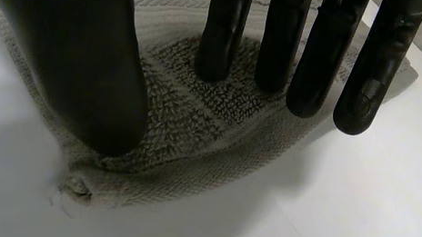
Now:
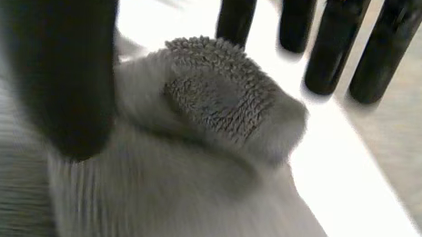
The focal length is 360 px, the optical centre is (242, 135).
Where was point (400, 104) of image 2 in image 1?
out of view
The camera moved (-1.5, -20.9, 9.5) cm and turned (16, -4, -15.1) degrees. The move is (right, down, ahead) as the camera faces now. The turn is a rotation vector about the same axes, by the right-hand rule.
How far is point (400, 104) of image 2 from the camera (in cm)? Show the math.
Match in image 1: out of view, so can't triangulate
Depth by eye ≈ 60.6 cm
